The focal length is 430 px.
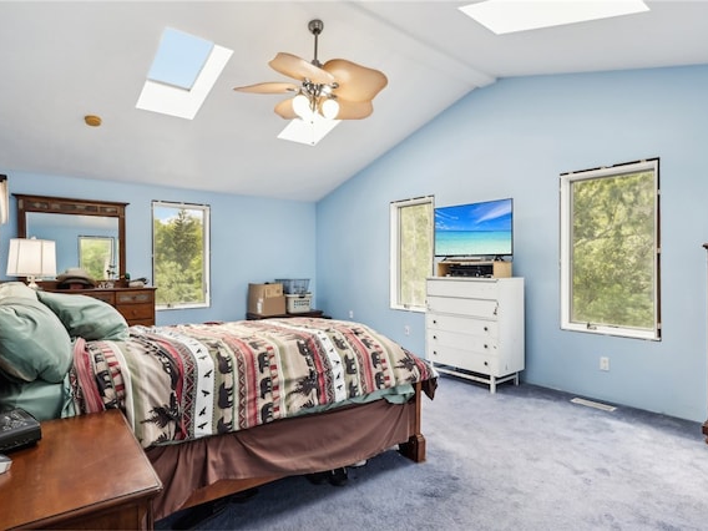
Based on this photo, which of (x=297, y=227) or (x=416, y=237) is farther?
(x=297, y=227)

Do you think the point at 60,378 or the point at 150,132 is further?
the point at 150,132

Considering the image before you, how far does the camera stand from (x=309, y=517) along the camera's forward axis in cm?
190

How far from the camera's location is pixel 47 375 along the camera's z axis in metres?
1.49

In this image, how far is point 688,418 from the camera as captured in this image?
9.97 feet

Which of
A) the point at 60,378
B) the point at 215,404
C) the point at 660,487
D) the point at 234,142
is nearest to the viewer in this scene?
the point at 60,378

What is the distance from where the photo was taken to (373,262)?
5.55 metres

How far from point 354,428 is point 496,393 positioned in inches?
75.7

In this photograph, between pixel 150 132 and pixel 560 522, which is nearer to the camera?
pixel 560 522

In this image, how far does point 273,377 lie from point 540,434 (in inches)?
75.1

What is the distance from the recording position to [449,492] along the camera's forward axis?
211cm

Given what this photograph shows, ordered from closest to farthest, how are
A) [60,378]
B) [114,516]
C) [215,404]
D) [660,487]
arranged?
1. [114,516]
2. [60,378]
3. [215,404]
4. [660,487]

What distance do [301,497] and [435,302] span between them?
2489 millimetres

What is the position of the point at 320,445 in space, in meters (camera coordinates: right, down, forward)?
(-0.16, 0.90, 2.13)

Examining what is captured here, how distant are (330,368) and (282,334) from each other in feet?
1.07

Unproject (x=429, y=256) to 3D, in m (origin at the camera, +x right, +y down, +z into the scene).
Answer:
(0.88, -0.11, 4.98)

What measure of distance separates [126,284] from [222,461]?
356 cm

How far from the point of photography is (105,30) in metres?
2.95

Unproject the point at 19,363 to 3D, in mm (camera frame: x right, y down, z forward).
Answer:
(-1119, 327, 1423)

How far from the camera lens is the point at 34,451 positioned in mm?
1175

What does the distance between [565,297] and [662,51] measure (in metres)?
1.95

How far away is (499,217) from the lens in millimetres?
3917

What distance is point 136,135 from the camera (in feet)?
13.7
